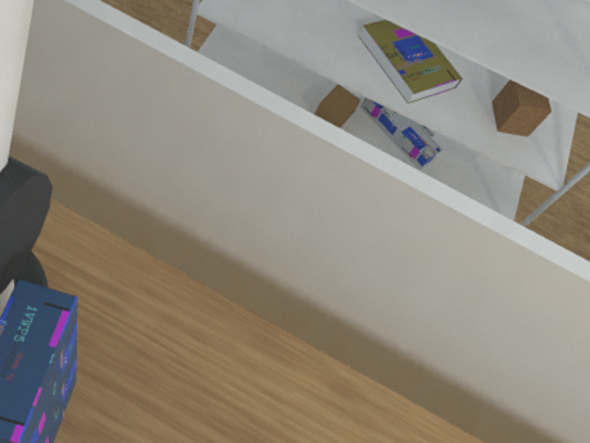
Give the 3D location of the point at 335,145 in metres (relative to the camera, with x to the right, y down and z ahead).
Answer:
(0.035, -0.066, 0.599)

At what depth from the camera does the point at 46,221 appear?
2.029 ft

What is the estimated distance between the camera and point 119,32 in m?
0.601

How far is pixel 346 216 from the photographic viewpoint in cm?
66.9

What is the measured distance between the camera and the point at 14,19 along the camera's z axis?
0.321 m

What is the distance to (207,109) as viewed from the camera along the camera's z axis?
0.633 metres

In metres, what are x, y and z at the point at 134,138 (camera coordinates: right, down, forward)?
(-0.172, -0.089, 0.717)

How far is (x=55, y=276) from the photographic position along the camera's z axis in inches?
23.45

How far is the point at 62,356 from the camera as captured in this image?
0.424 m

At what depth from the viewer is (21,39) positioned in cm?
33.7

